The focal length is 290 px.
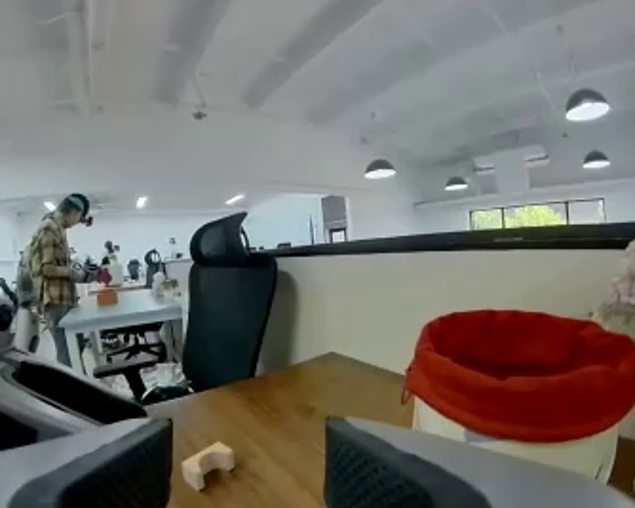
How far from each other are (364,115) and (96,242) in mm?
5190

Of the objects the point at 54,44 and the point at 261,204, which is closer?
the point at 54,44

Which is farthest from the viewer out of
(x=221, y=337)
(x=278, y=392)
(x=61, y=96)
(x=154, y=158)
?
(x=154, y=158)

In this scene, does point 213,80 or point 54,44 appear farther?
point 213,80

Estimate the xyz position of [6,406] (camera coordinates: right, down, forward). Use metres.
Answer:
(-0.133, 0.067, 0.069)

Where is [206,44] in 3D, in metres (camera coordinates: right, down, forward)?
(-1.163, -2.496, 2.830)

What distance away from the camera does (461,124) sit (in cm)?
505.5

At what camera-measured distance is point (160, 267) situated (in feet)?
8.052

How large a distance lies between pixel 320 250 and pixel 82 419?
0.718 meters

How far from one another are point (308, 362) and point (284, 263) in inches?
13.52

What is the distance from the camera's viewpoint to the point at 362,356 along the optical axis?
67.8 centimetres

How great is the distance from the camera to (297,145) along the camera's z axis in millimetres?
4979

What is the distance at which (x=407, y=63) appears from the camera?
370.9 centimetres

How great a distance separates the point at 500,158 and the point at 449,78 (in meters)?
2.220

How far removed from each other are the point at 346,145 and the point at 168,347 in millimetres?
4702

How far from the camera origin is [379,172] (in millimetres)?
4825

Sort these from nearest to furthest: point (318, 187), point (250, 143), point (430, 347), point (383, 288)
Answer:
point (430, 347) → point (383, 288) → point (250, 143) → point (318, 187)

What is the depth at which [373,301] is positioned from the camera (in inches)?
25.70

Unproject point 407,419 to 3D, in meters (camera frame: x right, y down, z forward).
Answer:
(0.153, 0.257, 0.423)

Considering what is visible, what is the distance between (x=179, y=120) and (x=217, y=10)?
1932 millimetres

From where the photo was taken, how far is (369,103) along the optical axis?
456.6 centimetres

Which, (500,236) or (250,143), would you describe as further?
(250,143)

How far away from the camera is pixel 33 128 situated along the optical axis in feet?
8.923
